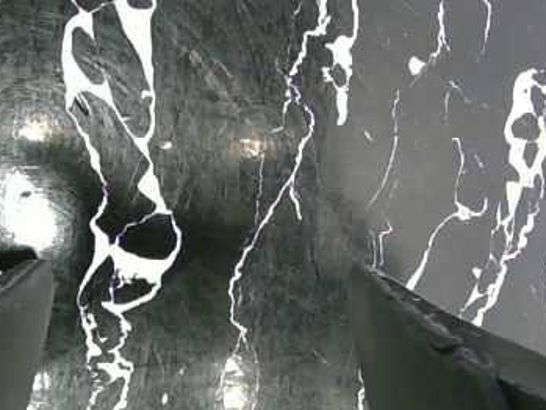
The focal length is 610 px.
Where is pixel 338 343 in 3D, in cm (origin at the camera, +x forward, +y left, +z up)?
(20.6, -2.1, -4.6)

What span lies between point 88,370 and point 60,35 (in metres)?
0.087

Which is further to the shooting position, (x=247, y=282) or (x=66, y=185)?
(x=247, y=282)

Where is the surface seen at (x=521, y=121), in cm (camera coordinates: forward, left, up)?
(23.9, -9.2, 3.1)

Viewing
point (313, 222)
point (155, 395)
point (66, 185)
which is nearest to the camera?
point (66, 185)

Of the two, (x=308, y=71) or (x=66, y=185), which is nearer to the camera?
(x=66, y=185)

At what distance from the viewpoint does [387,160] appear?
0.205 meters

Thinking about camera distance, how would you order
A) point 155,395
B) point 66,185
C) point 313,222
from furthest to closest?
point 313,222 > point 155,395 > point 66,185

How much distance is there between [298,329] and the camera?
0.640 feet

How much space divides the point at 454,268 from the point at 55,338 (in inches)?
5.72

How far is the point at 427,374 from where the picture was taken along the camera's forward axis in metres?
0.105

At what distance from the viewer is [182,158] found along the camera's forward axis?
6.47 inches

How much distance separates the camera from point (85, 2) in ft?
0.473

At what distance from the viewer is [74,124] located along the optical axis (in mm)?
147

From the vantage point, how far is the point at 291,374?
0.197 meters

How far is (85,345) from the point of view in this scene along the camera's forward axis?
157 mm

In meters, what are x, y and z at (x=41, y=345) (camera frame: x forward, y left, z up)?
(0.140, 0.055, -0.034)

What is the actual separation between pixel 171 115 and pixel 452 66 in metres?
0.106

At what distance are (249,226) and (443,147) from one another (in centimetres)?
8.0

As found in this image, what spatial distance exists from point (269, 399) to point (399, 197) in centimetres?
7.9

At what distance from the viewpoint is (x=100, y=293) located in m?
0.157

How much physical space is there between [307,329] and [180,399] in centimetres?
4.7
